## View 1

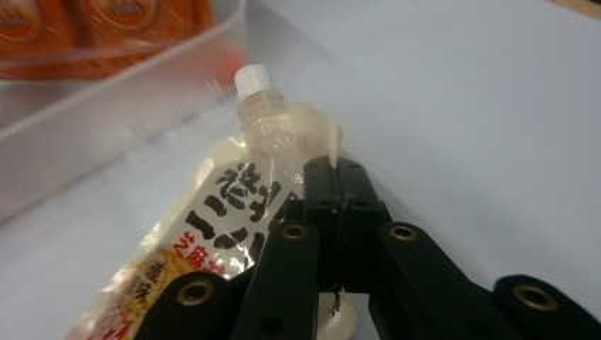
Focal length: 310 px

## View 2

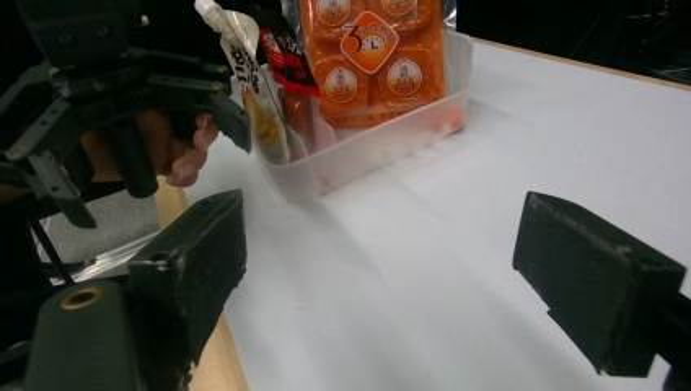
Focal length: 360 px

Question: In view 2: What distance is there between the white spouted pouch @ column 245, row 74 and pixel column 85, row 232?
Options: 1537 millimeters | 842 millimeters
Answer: 1537 millimeters

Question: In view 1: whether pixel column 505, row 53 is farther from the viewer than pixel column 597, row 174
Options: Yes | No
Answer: Yes

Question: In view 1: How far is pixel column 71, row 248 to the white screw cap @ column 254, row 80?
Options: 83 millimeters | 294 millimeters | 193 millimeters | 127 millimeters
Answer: 127 millimeters

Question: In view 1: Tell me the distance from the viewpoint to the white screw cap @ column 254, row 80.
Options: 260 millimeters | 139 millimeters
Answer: 139 millimeters

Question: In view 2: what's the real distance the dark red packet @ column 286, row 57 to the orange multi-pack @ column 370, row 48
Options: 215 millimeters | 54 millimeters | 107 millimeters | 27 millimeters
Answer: 107 millimeters

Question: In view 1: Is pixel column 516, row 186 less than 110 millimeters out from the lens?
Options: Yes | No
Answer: No

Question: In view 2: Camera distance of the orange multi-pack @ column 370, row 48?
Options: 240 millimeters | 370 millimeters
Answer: 370 millimeters

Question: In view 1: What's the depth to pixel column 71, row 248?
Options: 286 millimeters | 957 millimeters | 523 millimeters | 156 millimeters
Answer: 156 millimeters

